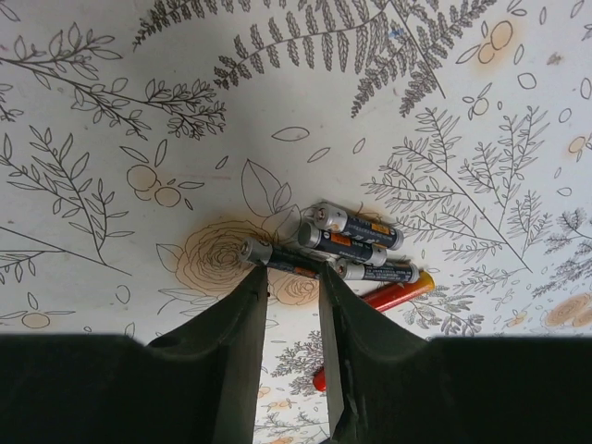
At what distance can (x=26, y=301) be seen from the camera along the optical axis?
0.430 feet

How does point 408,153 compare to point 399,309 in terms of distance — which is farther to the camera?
point 399,309

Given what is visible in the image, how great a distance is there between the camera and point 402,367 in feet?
0.142

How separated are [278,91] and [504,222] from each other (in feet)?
0.458

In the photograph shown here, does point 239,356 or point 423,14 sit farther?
point 423,14

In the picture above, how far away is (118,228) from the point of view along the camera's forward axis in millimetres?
123

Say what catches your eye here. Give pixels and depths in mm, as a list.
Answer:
- red-orange stick [396, 293]: 184 mm

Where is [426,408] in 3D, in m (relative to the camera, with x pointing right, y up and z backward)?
(0.013, -0.019, -0.037)

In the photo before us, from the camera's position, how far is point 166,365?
0.043m

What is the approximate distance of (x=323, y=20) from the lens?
0.100 meters

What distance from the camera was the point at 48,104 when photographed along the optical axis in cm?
9.4

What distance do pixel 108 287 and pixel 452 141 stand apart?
14.4 cm

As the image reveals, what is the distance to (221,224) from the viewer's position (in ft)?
0.440

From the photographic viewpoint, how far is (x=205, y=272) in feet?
0.483

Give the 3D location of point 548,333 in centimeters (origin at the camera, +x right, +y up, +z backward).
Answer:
(21.2, -9.0, -30.2)

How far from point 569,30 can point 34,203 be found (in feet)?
0.603

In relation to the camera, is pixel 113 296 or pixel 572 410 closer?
pixel 572 410

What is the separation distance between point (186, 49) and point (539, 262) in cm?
22.8
